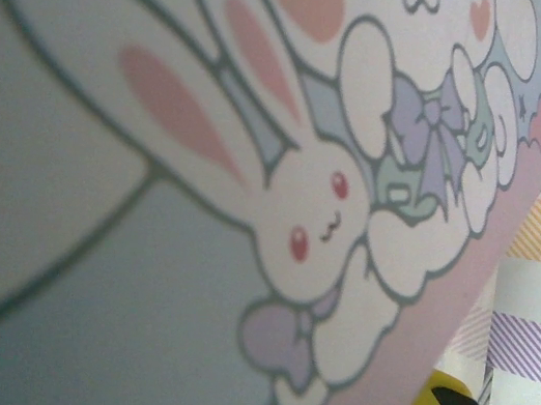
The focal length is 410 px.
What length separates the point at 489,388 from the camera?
2.027 feet

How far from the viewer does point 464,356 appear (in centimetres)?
46.0

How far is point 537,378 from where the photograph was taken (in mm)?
584

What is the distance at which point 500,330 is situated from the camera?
1.993 feet

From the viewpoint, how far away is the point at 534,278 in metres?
0.57

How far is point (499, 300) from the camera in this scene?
23.78 inches

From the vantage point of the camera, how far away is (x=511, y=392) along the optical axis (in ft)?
1.99

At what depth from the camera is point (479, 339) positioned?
0.50 m

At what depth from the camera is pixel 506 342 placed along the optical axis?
1.982ft
